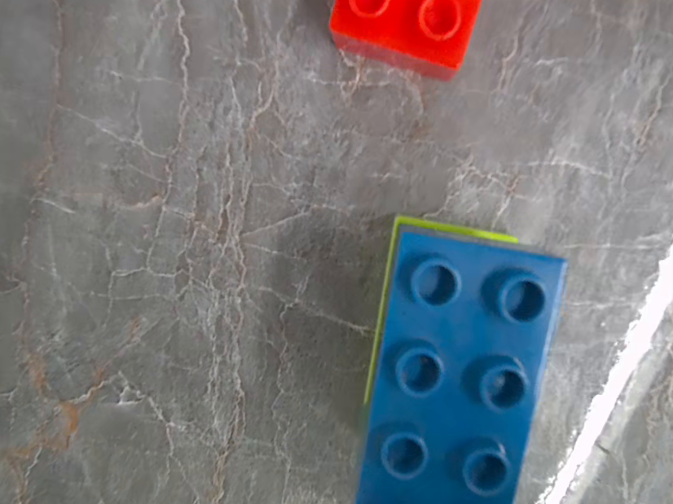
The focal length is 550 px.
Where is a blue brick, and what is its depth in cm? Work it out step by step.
Position in the image: (459, 363)
Edge pixels: (374, 383), (532, 417)
Size in the image = √((532 - 374)² + (417 - 383)²) = 162 px
True size ≈ 3.1 cm
Depth = focal length · true size / size in the image = 550 · 3.1 / 162 = 10.5 cm
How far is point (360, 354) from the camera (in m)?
0.151
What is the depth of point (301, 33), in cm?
13.7
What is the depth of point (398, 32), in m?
0.119
